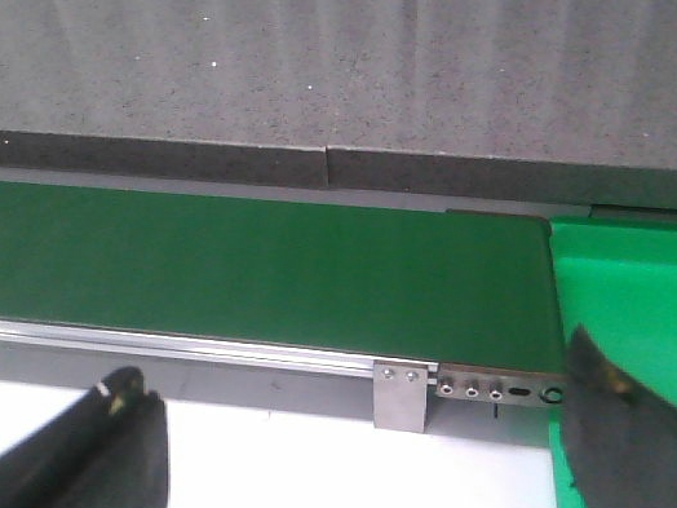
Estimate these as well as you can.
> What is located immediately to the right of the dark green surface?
A bright green object
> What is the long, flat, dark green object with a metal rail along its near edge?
It appears to be a conveyor belt.
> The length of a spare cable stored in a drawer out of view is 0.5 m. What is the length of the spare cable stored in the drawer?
0.5 m
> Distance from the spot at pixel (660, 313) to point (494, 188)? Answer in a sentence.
The estimated distance from the spot at pixel (660, 313) to point (494, 188) is 162mm.
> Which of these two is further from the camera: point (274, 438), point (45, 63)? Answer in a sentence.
In terms of distance to the camera, between point (274, 438) and point (45, 63) the larger belongs to point (45, 63).
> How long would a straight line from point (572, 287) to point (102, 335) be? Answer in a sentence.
In the real scene, point (572, 287) and point (102, 335) are separated by 364mm, point to point.
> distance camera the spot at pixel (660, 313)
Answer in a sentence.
The picture puts the spot at pixel (660, 313) at a depth of 503mm.
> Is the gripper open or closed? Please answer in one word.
Open
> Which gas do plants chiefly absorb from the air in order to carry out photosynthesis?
Plants chiefly absorb carbon dioxide for photosynthesis.
